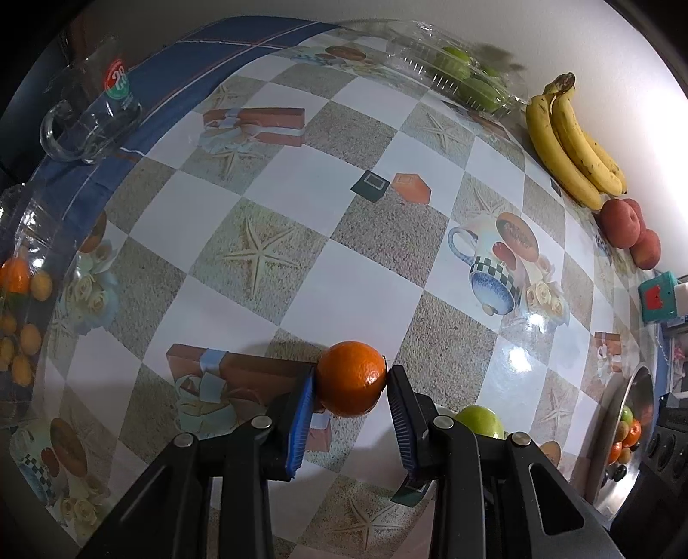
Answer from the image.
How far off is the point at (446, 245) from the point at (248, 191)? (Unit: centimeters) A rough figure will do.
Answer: ~14 cm
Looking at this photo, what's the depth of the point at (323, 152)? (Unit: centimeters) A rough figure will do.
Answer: ~17 cm
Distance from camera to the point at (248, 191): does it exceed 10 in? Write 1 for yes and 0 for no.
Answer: 0
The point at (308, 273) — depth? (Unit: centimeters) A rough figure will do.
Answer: ~15 cm
